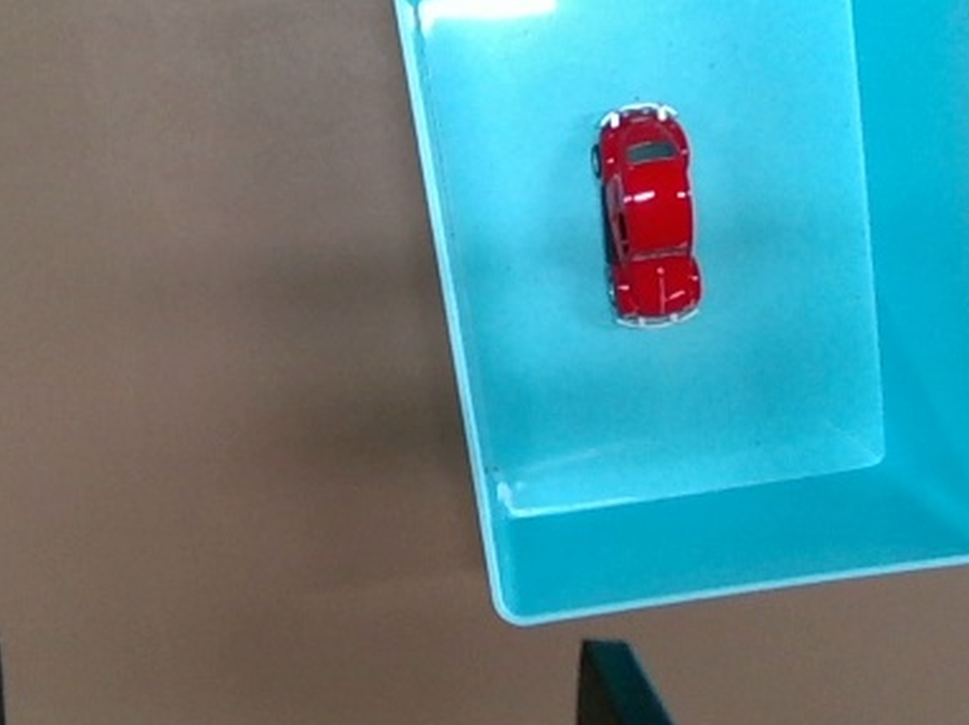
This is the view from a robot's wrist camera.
open gripper how much for the toy in centimetres? Round it.
Answer:
4 cm
how long the toy is in centimetres? Round it.
Answer:
11 cm
Work out how far the box is from the camera's viewpoint. Use centimetres. Round it.
Answer:
46 cm
